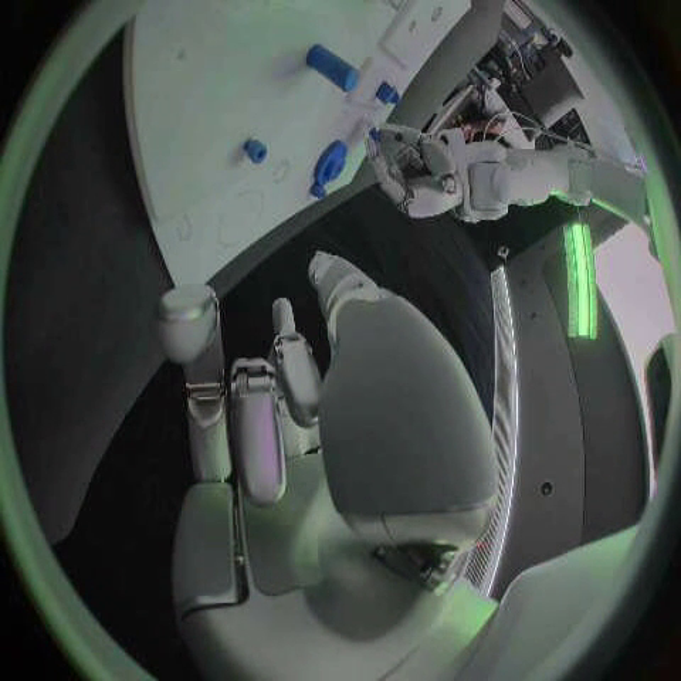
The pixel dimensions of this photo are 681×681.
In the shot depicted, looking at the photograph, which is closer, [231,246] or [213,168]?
[213,168]

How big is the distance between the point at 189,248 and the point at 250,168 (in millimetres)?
81

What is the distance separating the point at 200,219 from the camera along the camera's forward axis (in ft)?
0.415

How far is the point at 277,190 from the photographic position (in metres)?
0.197

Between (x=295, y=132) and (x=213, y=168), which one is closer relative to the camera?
(x=213, y=168)

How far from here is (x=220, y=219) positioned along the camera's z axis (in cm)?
14.9

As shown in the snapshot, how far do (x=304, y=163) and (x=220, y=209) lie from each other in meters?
0.119

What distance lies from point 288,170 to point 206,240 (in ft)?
0.367

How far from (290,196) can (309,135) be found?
0.265ft

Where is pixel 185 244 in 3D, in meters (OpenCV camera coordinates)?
(-0.133, -0.066, 0.128)

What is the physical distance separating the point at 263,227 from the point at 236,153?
4.94 inches

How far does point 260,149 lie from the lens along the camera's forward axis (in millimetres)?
105

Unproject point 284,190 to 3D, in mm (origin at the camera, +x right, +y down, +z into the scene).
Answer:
(-66, -152, 211)

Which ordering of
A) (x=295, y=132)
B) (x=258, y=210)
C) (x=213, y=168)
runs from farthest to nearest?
(x=258, y=210) → (x=295, y=132) → (x=213, y=168)

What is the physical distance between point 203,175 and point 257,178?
0.065 m

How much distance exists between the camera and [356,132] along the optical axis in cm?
23.2

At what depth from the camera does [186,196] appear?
0.098 meters

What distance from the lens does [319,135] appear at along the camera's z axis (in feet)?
0.577

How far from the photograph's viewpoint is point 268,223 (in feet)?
0.781

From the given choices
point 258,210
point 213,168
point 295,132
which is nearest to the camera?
point 213,168

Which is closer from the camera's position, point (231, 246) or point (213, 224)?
point (213, 224)

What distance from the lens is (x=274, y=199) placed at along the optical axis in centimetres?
20.6

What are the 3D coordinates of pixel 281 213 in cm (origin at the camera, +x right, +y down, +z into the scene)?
(-7.9, -14.5, 24.7)
